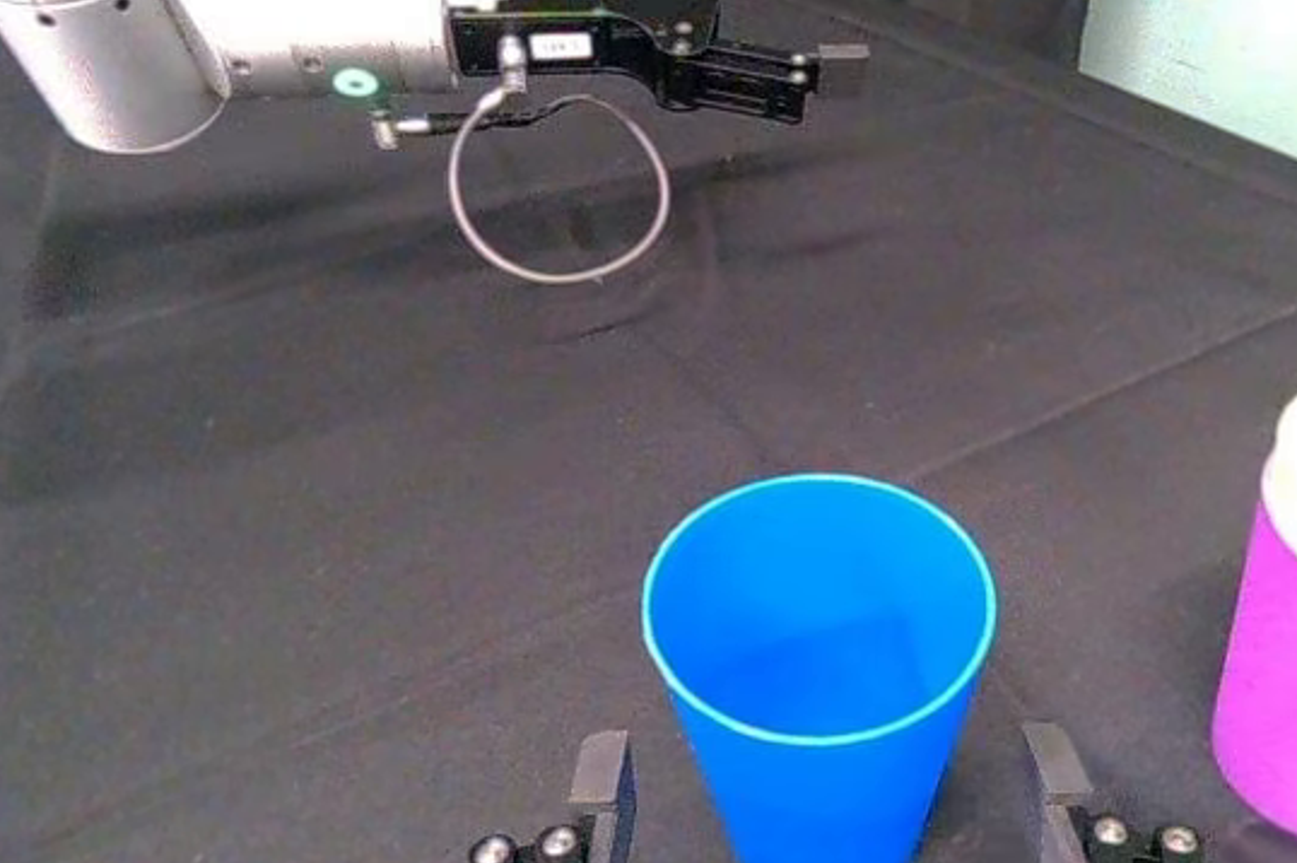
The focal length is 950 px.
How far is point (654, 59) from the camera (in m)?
0.339
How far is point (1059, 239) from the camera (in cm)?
43.8
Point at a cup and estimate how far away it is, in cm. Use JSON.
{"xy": [816, 608], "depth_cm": 21.5}
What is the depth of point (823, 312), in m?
0.401
